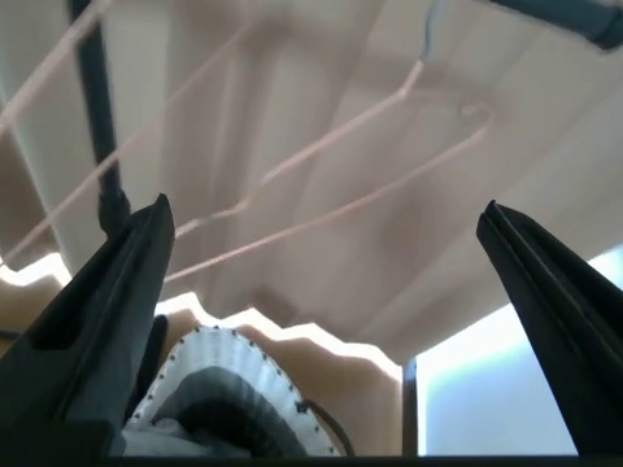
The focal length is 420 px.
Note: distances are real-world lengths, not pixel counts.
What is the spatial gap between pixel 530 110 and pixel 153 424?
750mm

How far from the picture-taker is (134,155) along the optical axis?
723 mm

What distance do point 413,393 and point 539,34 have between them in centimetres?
95.5

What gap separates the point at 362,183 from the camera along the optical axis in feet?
2.46

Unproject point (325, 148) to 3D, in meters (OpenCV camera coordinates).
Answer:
(0.023, -0.139, 0.694)

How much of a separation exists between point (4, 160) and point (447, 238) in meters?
0.86

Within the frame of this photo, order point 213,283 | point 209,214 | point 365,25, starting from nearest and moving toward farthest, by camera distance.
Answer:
point 365,25 < point 209,214 < point 213,283

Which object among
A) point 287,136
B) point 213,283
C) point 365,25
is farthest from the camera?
point 213,283

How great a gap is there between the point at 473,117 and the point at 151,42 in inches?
18.22

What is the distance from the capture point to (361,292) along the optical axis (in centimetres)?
106.8

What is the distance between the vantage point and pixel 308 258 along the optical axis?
0.95 metres

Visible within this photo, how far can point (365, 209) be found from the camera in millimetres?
806

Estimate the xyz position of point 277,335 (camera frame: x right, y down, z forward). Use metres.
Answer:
(-0.099, 0.296, 1.225)

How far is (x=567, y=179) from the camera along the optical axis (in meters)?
0.70

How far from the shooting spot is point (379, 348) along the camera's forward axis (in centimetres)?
127.3

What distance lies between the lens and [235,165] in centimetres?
73.1

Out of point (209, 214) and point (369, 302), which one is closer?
point (209, 214)

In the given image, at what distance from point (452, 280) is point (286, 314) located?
0.46 m

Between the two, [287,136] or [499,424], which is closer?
[287,136]

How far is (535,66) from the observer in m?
0.56

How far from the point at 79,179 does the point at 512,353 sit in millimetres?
945

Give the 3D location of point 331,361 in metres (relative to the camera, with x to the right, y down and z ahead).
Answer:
(0.060, 0.377, 1.245)
